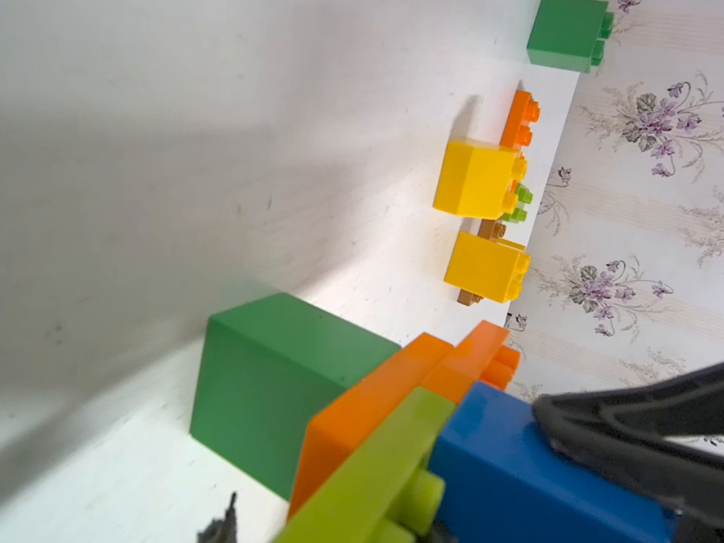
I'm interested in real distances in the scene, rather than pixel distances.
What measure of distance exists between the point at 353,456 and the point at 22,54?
0.076 meters

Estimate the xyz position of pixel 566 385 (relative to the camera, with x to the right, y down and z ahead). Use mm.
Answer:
(335, 177, 854)

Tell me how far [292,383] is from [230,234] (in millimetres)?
35

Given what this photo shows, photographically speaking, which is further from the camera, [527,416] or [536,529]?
[527,416]

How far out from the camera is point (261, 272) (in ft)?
0.423

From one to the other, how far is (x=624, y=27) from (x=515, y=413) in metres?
0.717

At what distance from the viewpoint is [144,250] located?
9.1 cm

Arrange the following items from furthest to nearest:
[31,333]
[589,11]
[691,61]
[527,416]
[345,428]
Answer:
[691,61] → [589,11] → [527,416] → [345,428] → [31,333]

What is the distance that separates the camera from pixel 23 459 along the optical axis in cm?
8.2

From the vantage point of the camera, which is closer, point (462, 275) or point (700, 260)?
point (462, 275)

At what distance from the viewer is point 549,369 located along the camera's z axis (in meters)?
0.858

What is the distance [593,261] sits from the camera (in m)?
0.780

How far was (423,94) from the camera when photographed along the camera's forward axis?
7.50 inches

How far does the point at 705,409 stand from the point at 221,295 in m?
0.139

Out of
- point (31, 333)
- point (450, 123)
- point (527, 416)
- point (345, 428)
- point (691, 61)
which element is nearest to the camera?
point (31, 333)

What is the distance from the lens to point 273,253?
0.431 feet

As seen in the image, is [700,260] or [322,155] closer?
[322,155]

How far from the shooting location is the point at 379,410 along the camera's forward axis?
0.108 meters

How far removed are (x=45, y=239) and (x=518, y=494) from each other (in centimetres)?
9.1

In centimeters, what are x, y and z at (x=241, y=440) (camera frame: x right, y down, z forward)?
(-3.0, 3.9, 12.0)

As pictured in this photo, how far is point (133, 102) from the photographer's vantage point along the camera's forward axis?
0.078 metres

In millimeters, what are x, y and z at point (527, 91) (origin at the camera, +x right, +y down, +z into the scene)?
(120, -124, 372)

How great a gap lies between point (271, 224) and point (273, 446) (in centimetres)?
5.1
